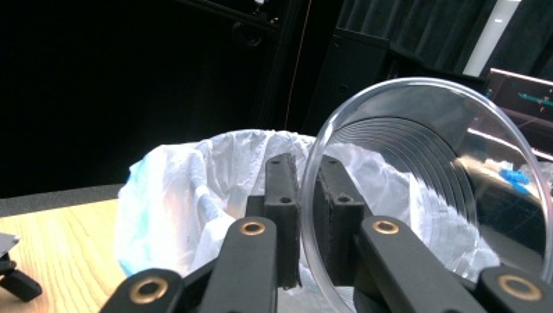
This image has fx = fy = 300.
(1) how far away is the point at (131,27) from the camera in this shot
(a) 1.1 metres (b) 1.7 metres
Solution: (a) 1.1 metres
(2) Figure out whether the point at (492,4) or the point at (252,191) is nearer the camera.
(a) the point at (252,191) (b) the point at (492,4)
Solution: (a) the point at (252,191)
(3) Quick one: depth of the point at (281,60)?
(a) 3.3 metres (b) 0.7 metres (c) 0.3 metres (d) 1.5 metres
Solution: (d) 1.5 metres
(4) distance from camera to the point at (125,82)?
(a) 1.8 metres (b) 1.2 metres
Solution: (b) 1.2 metres
